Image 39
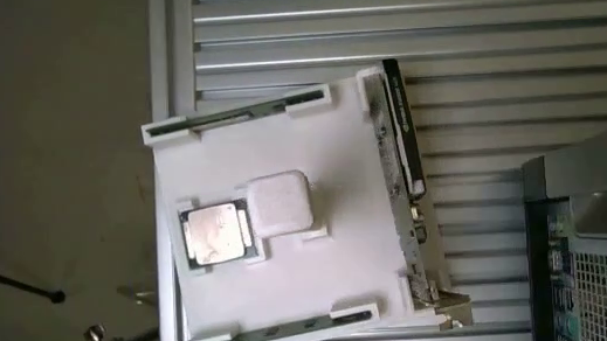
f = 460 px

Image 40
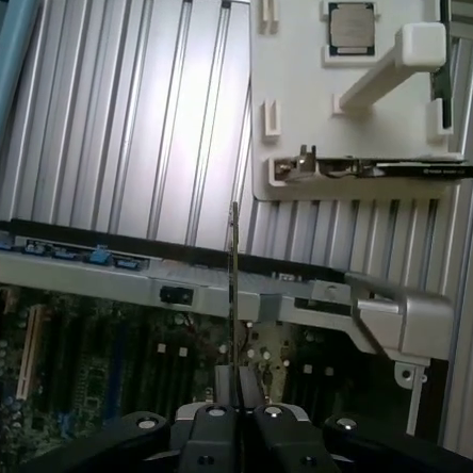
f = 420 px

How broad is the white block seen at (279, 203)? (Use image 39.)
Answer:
2.9 cm
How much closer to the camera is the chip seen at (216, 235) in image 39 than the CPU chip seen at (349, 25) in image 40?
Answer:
5.9 cm
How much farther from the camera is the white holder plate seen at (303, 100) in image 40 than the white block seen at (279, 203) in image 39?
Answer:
20.1 cm
